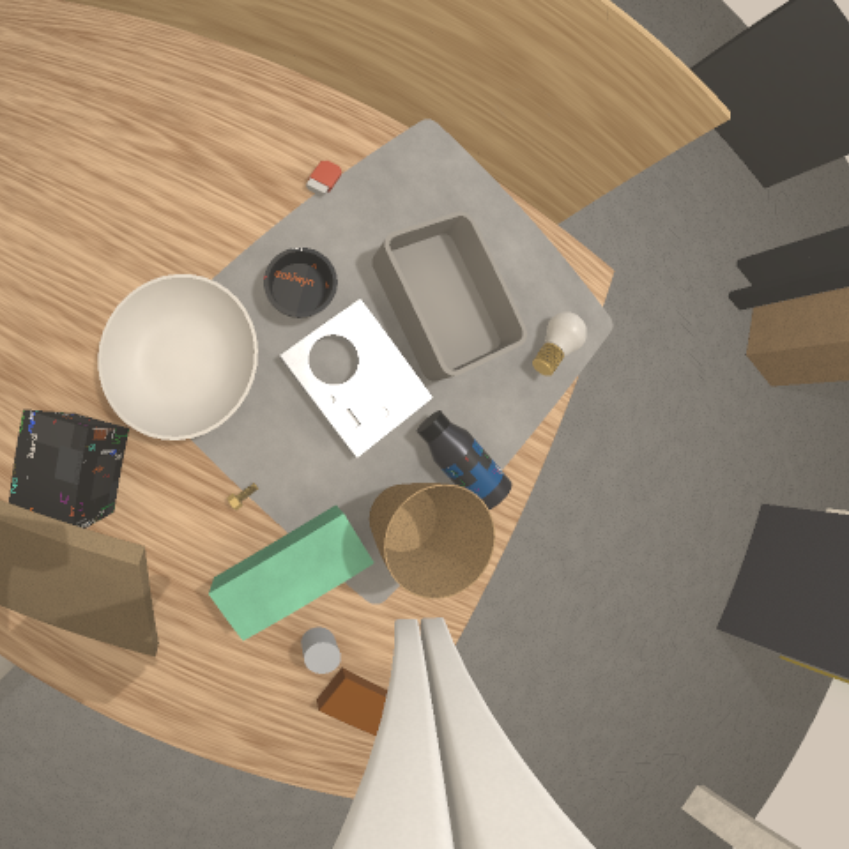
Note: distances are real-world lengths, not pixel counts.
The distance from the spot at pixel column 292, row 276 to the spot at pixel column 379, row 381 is 12.7 centimetres.
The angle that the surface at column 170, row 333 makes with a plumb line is 90°.
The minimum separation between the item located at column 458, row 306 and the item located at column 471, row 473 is 2.9 centimetres.
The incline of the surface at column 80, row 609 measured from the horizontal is 41°.
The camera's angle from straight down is 19°.
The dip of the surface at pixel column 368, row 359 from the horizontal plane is 1°.
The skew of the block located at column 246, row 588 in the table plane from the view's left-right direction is 30°.
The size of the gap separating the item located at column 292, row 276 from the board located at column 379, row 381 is 1.1 centimetres.
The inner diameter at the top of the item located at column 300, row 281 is 5.8 centimetres.
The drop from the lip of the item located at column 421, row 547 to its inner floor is 9.9 centimetres.
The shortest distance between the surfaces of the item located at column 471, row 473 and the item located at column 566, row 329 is 10.6 centimetres.
